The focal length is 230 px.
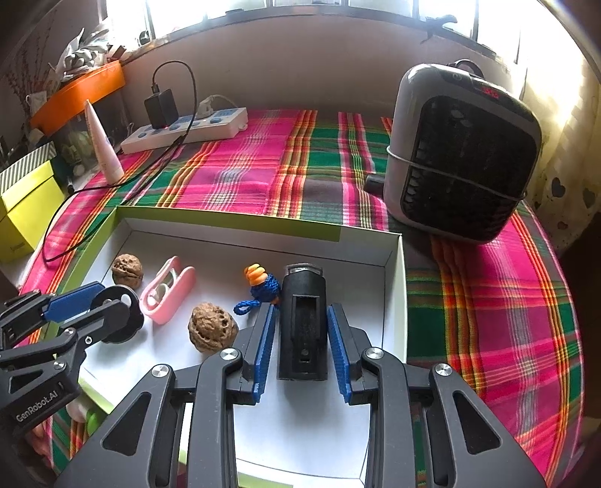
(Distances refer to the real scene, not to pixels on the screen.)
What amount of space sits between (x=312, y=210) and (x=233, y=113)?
0.240 meters

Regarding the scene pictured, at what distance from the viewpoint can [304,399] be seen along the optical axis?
0.354 feet

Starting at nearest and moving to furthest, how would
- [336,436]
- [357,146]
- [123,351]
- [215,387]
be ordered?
[215,387], [336,436], [123,351], [357,146]

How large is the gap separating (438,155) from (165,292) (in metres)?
0.200

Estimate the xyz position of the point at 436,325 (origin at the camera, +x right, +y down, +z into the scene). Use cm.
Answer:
(9.2, 4.9, 12.9)

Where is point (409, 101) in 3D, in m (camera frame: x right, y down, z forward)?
(0.069, -0.093, 0.109)

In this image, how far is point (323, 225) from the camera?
0.137 metres

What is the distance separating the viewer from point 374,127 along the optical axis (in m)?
0.313

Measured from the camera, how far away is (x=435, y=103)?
0.097m

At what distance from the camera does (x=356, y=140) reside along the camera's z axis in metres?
0.281

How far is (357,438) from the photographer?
92 mm

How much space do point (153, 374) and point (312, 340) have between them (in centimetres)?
7.5

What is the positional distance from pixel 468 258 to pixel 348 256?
0.365ft

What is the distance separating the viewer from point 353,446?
3.49 inches

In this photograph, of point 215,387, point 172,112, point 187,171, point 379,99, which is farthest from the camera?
point 379,99

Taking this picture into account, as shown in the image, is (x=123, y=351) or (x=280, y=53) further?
(x=280, y=53)

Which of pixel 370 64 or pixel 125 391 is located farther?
pixel 370 64

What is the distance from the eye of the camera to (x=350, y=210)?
0.634 ft

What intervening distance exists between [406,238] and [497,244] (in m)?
0.112

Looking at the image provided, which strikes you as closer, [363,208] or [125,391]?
[125,391]

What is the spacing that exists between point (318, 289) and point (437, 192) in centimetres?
10.7

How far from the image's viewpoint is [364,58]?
0.996ft

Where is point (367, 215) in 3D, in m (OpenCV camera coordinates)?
(0.058, -0.031, 0.189)
